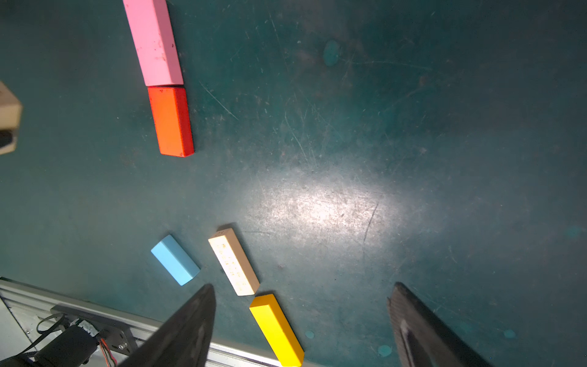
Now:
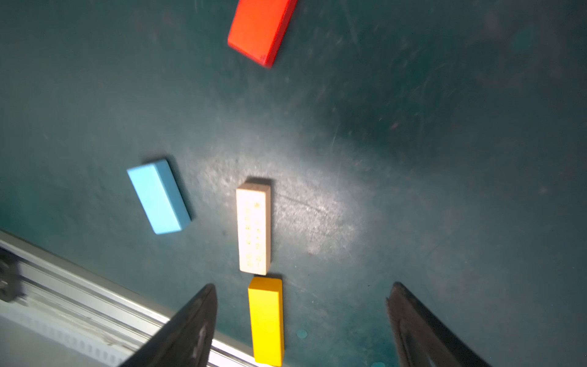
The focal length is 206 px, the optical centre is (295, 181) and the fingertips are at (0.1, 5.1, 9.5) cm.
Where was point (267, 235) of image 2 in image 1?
[244, 264]
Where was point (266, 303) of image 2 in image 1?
[265, 315]
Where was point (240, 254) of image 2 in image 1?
[232, 283]
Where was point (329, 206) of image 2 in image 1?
[274, 227]
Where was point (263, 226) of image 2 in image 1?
[235, 259]
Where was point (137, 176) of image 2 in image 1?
[156, 251]
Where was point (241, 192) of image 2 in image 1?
[211, 240]
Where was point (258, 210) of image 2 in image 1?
[226, 249]
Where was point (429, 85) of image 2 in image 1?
[288, 116]
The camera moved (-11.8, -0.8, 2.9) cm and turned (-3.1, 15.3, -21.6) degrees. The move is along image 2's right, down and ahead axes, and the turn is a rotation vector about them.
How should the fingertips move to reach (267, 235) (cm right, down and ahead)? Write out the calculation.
Same point in image 1: (244, 264)
Lens distortion: small
With the camera's turn undone = (244, 264) rotated by (3.1, -15.3, 21.6) degrees = (153, 223)
Parallax in x = 153 - 267 = -114 px
Pixels from centre = 153 - 295 = -142 px
Depth = (focal length × move right - pixels from centre × move ahead) / parallax = (206 × (-11.8) - (-142) × 2.9) / (-114) = (-2430.8 - (-411.8)) / (-114) = -2019 / (-114) = 17.7 cm
Right of the camera ≈ -2.4 cm
Down from the camera ≈ 4.4 cm
From the fingertips = (right, down, depth) - fingertips = (-2.4, 4.4, 17.7) - (0.1, 5.1, 9.5) = (-2.5, -0.7, 8.2) cm
Between the fingers? no
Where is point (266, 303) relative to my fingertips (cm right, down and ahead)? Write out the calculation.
Same point in image 1: (265, 315)
Lens distortion: small
With the camera's turn undone = (265, 315) rotated by (3.1, -15.3, 21.6) degrees = (157, 281)
Parallax in x = 157 - 266 = -109 px
Pixels from centre = 157 - 295 = -138 px
Depth = (focal length × move right - pixels from centre × move ahead) / parallax = (206 × (-11.8) - (-138) × 2.9) / (-109) = (-2430.8 - (-400.2)) / (-109) = -2030.6 / (-109) = 18.6 cm
Right of the camera ≈ -2.7 cm
Down from the camera ≈ 10.3 cm
From the fingertips = (right, down, depth) - fingertips = (-2.7, 10.3, 18.6) - (0.1, 5.1, 9.5) = (-2.8, 5.2, 9.1) cm
Between the fingers? no
